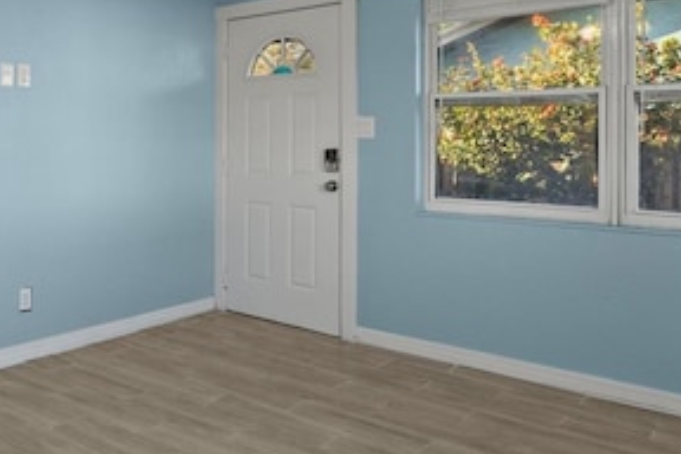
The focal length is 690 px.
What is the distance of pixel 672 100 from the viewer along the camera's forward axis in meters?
3.79

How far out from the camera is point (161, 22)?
4554mm

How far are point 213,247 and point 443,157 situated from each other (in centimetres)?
185

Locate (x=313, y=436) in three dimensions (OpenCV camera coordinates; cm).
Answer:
(-15, 89, 318)

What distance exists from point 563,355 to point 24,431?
8.92 ft

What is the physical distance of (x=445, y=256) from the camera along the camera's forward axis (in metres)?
4.30

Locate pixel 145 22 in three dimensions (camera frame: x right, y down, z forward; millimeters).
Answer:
(-1325, -1394, 4415)

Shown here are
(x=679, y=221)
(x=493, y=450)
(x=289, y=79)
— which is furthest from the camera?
(x=289, y=79)

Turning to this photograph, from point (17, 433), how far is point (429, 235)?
253 centimetres

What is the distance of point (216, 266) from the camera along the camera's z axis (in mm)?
5200

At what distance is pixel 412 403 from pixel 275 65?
246 centimetres

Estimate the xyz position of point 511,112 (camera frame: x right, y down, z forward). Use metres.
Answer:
(0.92, -0.67, 4.16)

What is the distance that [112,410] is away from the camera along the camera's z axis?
3234mm

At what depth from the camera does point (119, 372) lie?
373cm

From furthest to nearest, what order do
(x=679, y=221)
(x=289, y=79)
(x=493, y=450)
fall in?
(x=289, y=79), (x=679, y=221), (x=493, y=450)

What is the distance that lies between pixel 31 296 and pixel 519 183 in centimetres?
285

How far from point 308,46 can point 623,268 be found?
2238 millimetres

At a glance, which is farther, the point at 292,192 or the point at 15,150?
the point at 292,192

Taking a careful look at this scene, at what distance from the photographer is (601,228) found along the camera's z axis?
390 centimetres

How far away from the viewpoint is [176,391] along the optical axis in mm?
3541

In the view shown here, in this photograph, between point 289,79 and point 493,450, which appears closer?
point 493,450

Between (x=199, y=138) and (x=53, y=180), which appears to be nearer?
(x=53, y=180)

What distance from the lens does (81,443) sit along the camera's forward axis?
9.44 ft
